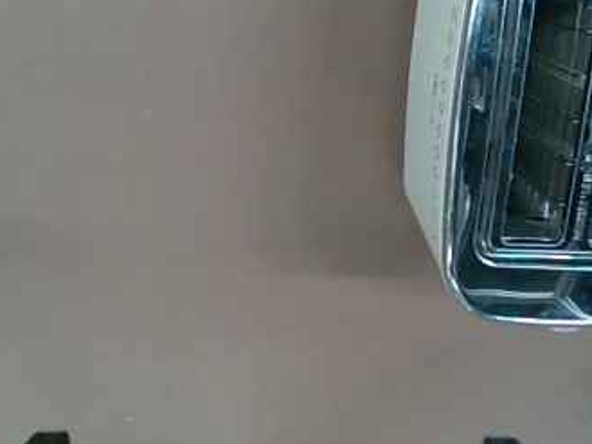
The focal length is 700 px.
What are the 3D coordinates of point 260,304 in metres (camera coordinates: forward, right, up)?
(0.608, -0.031, -0.071)

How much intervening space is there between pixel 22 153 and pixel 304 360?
295mm

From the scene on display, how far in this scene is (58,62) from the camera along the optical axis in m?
0.533

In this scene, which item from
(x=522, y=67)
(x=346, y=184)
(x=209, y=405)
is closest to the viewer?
(x=522, y=67)

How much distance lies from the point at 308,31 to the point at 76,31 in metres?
0.174

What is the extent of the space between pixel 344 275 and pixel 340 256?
1.9 cm

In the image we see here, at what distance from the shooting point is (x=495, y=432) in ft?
2.157

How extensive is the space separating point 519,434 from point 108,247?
1.365 ft

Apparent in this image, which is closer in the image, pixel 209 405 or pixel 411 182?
pixel 411 182

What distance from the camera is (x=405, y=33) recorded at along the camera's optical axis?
1.720 feet

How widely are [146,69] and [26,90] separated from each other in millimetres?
95

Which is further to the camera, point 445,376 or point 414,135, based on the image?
point 445,376

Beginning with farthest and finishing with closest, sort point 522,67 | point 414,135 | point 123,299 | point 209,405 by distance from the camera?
point 209,405 > point 123,299 > point 414,135 > point 522,67

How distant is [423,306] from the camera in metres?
0.609

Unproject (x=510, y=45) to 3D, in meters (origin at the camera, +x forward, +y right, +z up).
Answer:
(0.352, 0.111, 0.091)

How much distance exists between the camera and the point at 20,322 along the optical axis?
61.3 centimetres

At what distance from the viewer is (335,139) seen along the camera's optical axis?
1.819 ft

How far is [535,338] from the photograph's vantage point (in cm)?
62.1

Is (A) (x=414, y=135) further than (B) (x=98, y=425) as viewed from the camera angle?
No

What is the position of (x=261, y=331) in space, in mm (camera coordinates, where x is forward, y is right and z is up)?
(617, -29, -96)

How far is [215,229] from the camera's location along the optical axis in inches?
22.92

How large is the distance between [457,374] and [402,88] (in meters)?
0.269

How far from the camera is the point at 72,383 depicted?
635mm
